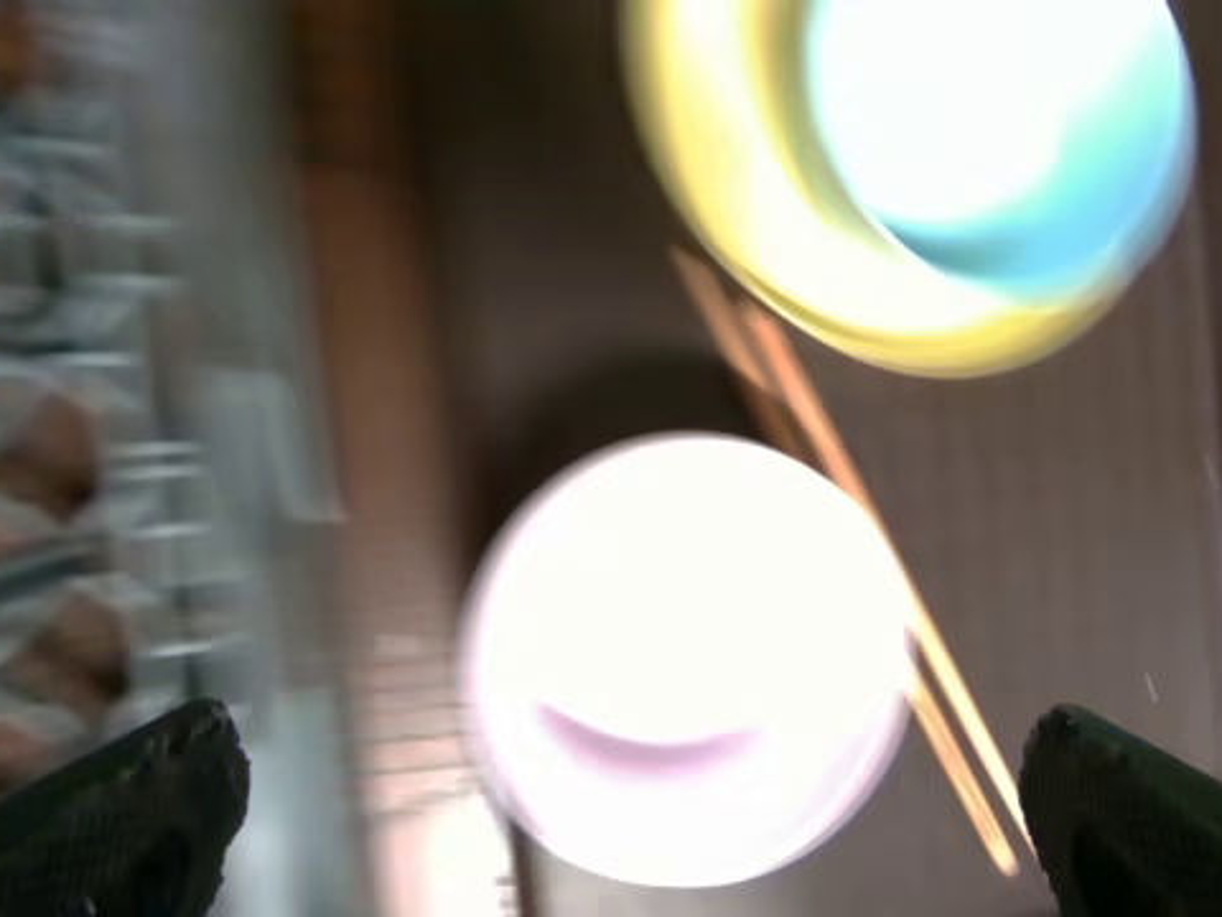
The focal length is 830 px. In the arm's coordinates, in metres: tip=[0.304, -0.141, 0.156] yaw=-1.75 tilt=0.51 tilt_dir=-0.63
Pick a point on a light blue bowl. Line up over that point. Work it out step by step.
Light blue bowl: pixel (1052, 238)
Spot straight below the gripper: (509, 593)
Error right in the picture: about 0.171 m
Error up in the picture: about 0.106 m
Picture right, in the arm's axes = (cos(yaw), sin(yaw)) = (cos(-1.75), sin(-1.75)) = (-0.178, -0.984)
Picture up, in the arm's axes = (-sin(yaw), cos(yaw)) = (0.984, -0.178)
Move = error right * picture right + error up * picture up = 0.171 * (-0.178, -0.984) + 0.106 * (0.984, -0.178) = (0.074, -0.187) m
Target = tip + move = (0.304, -0.141) + (0.074, -0.187) = (0.378, -0.328) m
Length of the move = sqrt(0.074^2 + (-0.187)^2) = 0.201 m
Lined up to begin with (within 0.02 m)? 0.201 >= 0.02, so no
